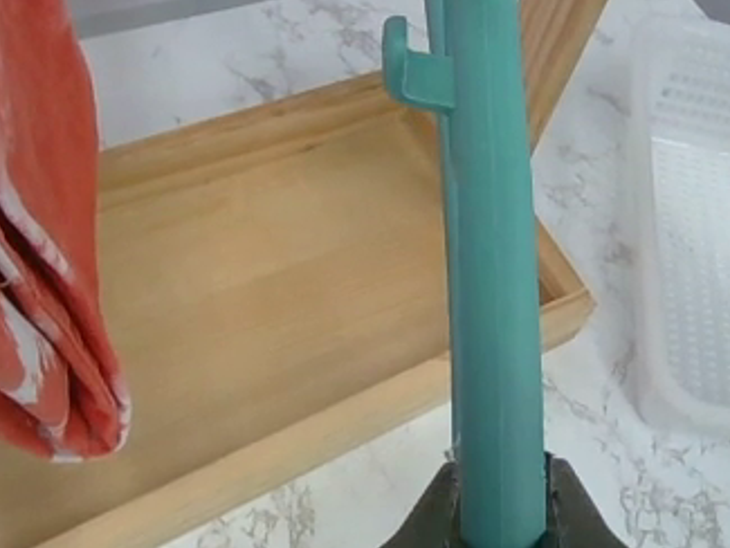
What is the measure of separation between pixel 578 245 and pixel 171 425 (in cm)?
33.0

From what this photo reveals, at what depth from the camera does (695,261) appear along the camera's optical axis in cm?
68.8

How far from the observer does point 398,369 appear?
0.600m

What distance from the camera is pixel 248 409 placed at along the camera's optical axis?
1.874 ft

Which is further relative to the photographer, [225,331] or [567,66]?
[225,331]

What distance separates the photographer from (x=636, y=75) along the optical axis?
65.0 cm

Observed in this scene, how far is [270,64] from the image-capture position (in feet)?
2.408

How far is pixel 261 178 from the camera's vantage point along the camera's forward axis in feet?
2.185

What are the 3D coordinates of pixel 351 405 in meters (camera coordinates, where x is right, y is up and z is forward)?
(-0.007, -0.079, 0.529)

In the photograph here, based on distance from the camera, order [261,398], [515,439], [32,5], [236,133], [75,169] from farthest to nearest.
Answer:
[236,133] > [261,398] > [75,169] > [32,5] > [515,439]

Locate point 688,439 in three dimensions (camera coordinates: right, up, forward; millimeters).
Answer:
(233, -119, 605)

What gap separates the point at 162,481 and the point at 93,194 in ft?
0.579

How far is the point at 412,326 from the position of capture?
618 millimetres

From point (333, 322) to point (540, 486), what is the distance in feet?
1.672

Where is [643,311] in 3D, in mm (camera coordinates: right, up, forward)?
(174, -22, 535)

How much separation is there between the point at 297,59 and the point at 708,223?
0.360 m

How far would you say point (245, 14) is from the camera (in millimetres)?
758

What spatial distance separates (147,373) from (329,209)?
0.579ft

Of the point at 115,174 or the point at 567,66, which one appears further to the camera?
the point at 115,174

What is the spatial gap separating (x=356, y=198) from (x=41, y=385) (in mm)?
384

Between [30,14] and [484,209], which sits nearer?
[484,209]

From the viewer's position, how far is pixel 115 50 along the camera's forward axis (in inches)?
28.23

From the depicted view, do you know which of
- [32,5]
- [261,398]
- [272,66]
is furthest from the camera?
[272,66]
